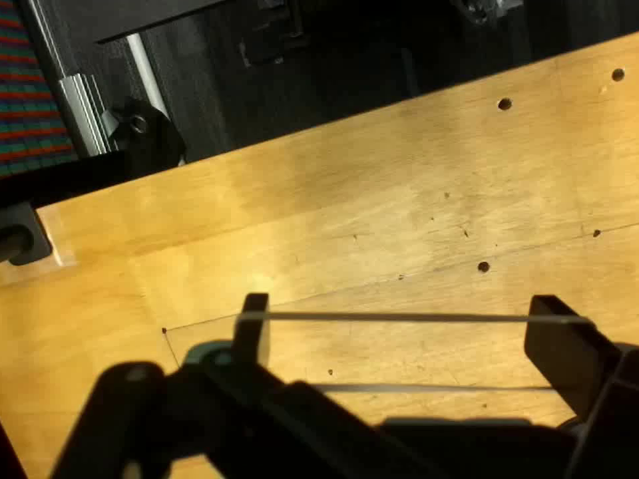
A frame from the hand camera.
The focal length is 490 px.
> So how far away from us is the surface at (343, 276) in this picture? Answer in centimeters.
~43.0 cm
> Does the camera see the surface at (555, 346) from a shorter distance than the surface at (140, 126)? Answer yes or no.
yes
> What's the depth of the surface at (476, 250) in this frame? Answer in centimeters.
~41.2 cm
